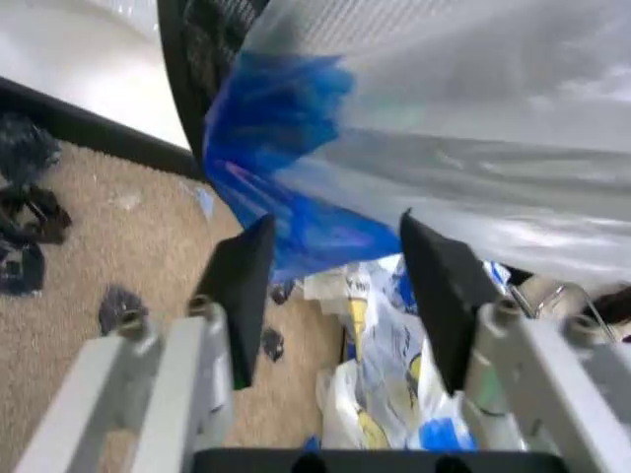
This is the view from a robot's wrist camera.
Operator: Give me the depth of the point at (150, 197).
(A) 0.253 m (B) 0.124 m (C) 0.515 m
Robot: C
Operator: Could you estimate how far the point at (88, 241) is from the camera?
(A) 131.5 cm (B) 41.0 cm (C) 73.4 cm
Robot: B
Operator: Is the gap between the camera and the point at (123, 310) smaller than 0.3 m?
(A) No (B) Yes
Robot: A
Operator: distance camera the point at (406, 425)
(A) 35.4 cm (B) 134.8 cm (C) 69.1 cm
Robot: C
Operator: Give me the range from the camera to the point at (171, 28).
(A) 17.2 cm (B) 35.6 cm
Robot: A
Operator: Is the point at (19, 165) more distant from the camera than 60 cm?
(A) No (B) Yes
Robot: A
